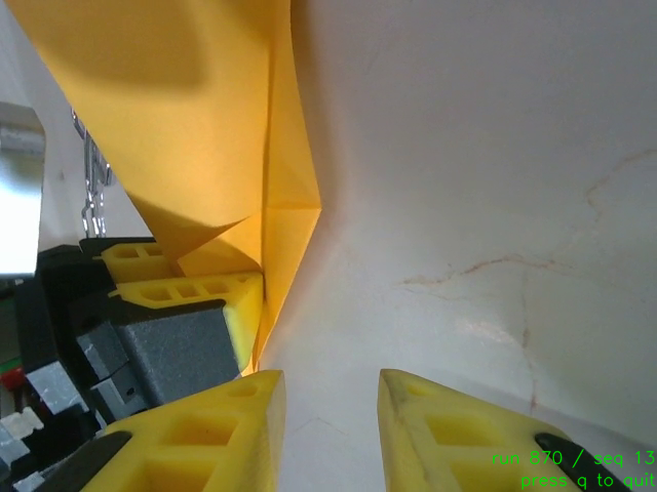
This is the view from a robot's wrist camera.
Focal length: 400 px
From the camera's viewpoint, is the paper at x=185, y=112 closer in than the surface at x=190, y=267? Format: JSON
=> {"answer": true}
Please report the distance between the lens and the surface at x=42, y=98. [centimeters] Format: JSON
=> {"answer_cm": 58.0}
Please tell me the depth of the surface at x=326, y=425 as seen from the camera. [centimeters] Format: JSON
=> {"answer_cm": 17.2}
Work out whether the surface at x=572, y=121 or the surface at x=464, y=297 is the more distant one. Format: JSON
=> {"answer": "surface at x=464, y=297"}
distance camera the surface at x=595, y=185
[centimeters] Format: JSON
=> {"answer_cm": 7.6}
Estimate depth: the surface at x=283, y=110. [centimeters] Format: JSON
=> {"answer_cm": 13.4}
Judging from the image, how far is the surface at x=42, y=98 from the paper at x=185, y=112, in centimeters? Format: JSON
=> {"answer_cm": 61.0}
